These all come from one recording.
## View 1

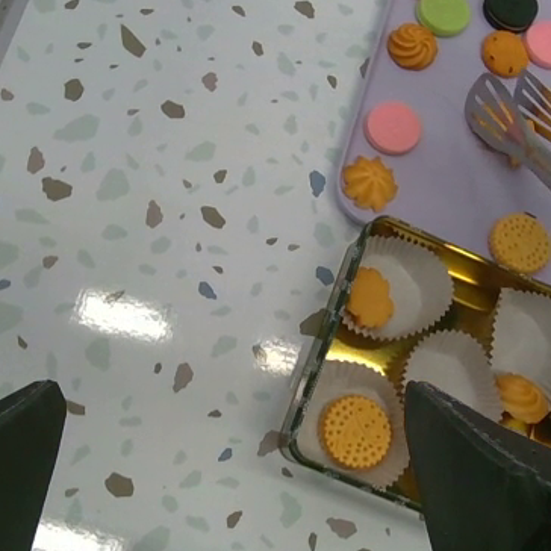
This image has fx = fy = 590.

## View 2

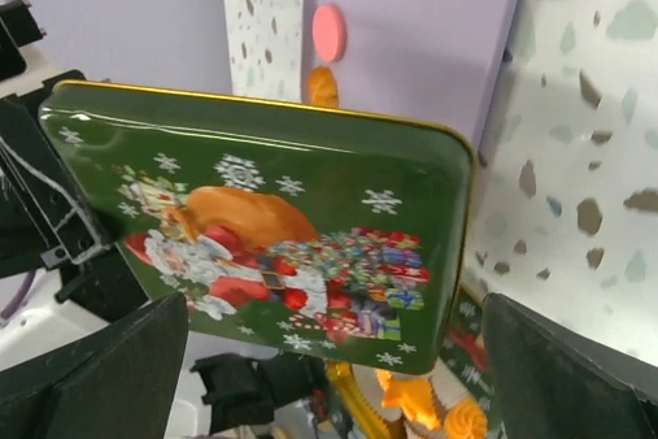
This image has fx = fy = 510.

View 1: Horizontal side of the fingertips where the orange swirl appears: right
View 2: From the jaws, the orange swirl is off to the right as seen in the photo.
